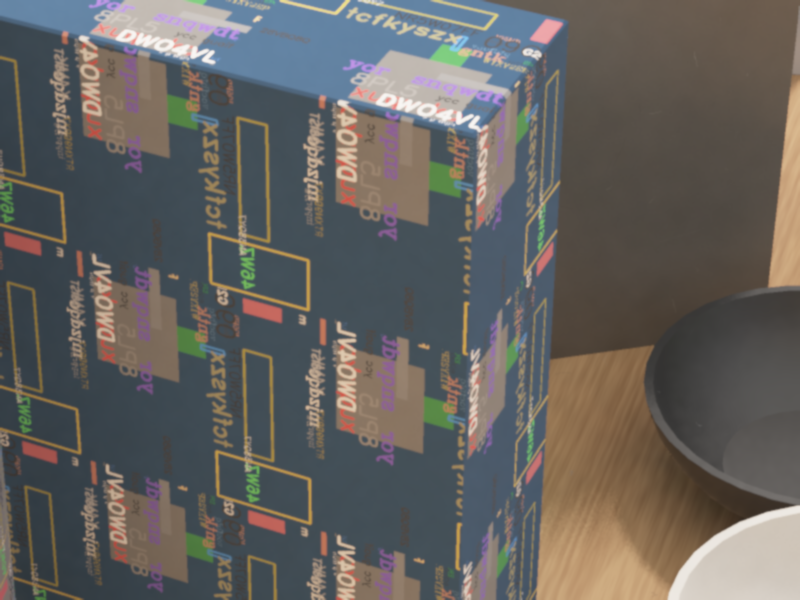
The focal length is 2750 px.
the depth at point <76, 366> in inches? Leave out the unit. 29.9
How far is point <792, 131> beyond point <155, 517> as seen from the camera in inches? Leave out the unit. 11.7
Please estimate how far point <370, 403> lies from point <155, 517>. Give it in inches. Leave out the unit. 3.6
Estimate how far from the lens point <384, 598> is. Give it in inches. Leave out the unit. 29.8
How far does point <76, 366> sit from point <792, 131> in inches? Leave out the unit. 16.1
